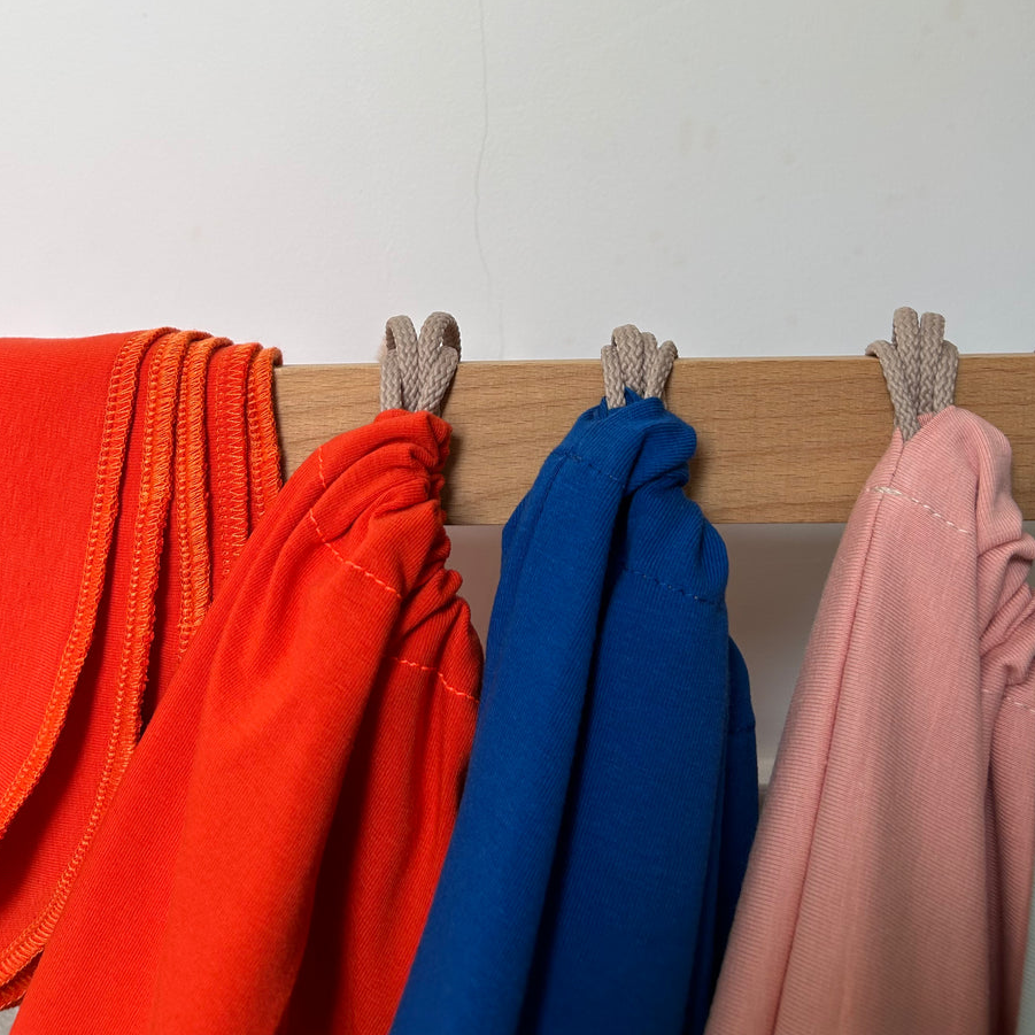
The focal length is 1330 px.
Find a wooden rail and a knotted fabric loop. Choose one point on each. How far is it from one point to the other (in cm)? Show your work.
Wooden rail: pixel (734, 424), depth ≈ 54.8 cm
Knotted fabric loop: pixel (917, 367), depth ≈ 54.2 cm
Difference across the image ≈ 7.7 cm
Depth difference = 54.8 − 54.2 = 0.6 cm
Distance = √(difference across the image² + depth difference²) = √(7.7² + 0.6²) = 7.7 cm
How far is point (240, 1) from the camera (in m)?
0.692
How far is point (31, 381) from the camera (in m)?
0.540
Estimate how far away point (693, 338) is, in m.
0.724
